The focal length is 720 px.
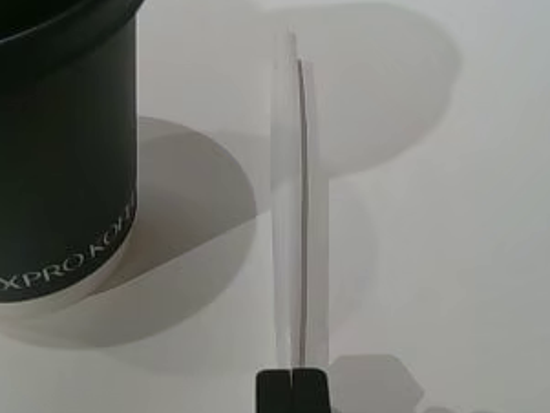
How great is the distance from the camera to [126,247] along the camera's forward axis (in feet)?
0.713

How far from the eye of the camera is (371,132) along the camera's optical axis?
10.11 inches

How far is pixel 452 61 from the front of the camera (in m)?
0.286

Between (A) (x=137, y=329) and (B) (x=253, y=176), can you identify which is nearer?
(A) (x=137, y=329)

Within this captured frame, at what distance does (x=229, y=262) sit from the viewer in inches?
8.51

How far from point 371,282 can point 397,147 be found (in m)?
0.060

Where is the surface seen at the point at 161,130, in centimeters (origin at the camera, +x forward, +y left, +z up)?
(25.4, 4.0, 2.7)

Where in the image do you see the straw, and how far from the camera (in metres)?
(296,214), 0.230 metres

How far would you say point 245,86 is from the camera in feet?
0.893

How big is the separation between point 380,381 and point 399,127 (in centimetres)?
10.2

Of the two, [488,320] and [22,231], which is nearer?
[22,231]

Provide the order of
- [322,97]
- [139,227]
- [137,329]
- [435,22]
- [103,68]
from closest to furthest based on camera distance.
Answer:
[103,68], [137,329], [139,227], [322,97], [435,22]

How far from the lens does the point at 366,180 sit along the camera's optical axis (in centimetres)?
24.1

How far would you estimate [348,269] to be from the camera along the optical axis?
0.710ft

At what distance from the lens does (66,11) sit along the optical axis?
0.433 ft

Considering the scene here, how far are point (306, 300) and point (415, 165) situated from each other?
2.69 inches

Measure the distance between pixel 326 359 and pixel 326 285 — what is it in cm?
2.4

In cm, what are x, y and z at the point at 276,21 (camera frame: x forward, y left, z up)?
(30.2, -0.1, 7.7)
